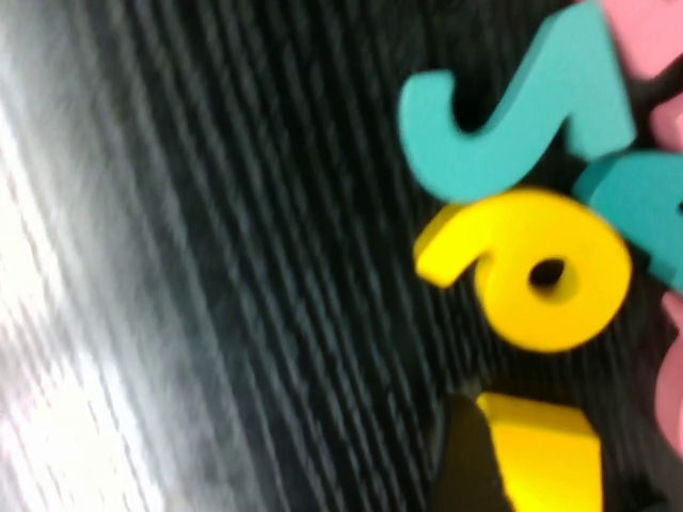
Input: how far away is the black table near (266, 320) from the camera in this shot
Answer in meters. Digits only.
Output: 0.137
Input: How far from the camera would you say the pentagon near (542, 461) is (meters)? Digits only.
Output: 0.129
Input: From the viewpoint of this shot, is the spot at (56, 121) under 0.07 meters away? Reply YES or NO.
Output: NO
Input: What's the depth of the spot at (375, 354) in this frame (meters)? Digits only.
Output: 0.138
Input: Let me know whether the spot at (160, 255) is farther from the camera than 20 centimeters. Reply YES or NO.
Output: NO
